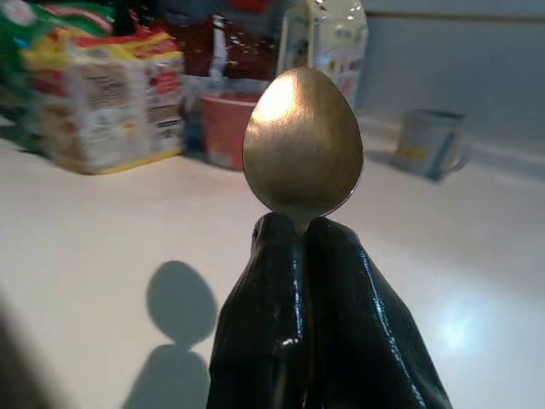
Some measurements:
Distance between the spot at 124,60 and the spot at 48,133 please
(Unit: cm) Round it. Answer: 11 centimetres
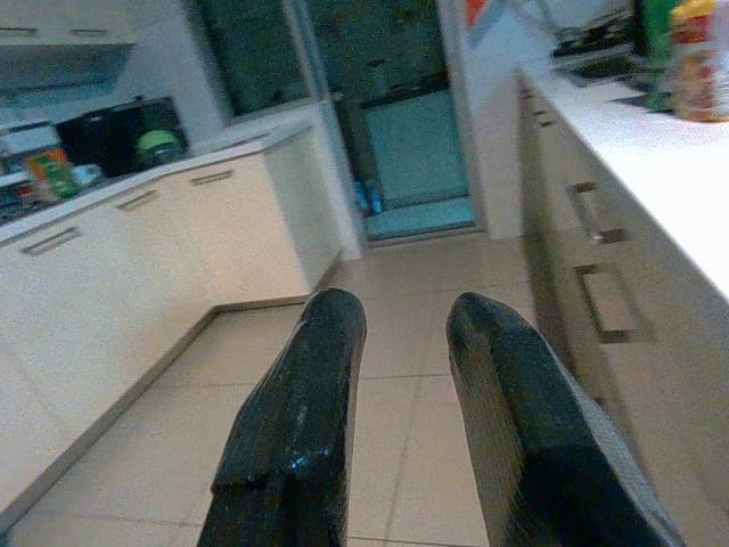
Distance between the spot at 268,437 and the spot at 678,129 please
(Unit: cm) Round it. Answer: 55 centimetres
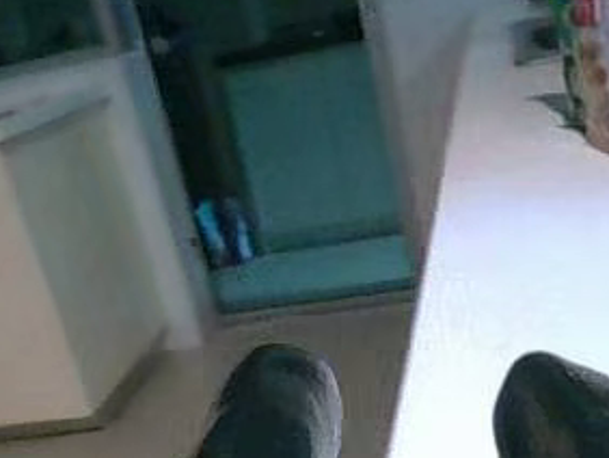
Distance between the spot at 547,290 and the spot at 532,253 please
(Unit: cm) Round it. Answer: 5 centimetres
